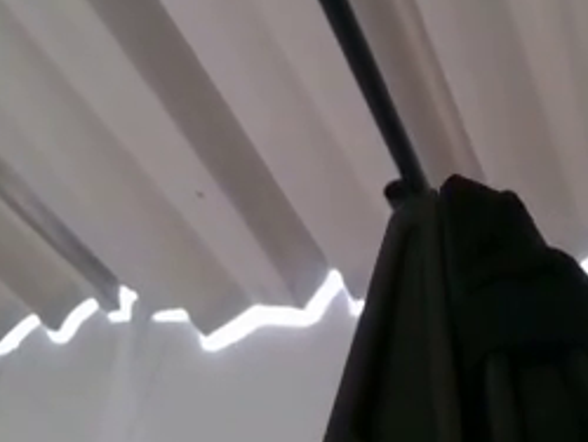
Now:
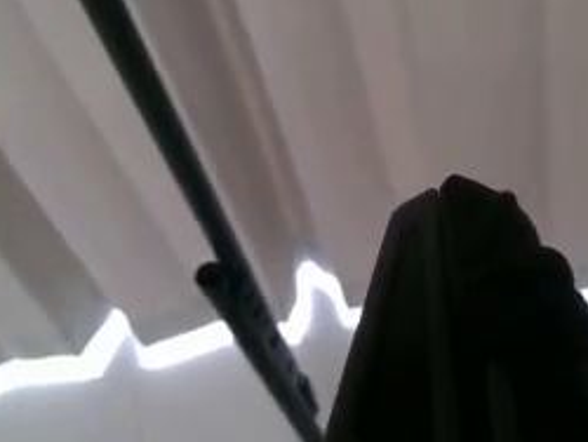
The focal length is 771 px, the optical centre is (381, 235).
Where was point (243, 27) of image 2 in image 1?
[418, 18]
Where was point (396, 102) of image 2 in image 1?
[558, 71]
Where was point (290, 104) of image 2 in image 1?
[463, 85]
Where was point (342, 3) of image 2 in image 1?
out of view
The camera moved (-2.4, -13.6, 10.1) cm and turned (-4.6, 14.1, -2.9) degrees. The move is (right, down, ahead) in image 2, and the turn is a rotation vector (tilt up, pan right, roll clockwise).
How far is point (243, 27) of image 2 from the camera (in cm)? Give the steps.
In image 1: (418, 18)
Lens distortion: small
With the camera's turn undone = (418, 18) rotated by (4.6, -14.1, 2.9) degrees = (238, -58)
Shift in y = -58 − 27 = -85 px
Pixels from centre = -58 − 235 = -293 px
Depth = (focal length × move down − pixels from centre × move ahead) / shift = (771 × (-13.6) − (-293) × 10.1) / (-85) = (-10485.6 − (-2959.3)) / (-85) = -7526.3 / (-85) = 88.5 cm
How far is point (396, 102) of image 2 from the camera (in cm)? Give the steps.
In image 1: (558, 71)
Lens distortion: small
With the camera's turn undone = (558, 71) rotated by (4.6, -14.1, 2.9) degrees = (376, 15)
Shift in y = 15 − 102 = -87 px
Pixels from centre = 15 − 235 = -220 px
Depth = (focal length × move down − pixels from centre × move ahead) / shift = (771 × (-13.6) − (-220) × 10.1) / (-87) = (-10485.6 − (-2222)) / (-87) = -8263.6 / (-87) = 95.0 cm
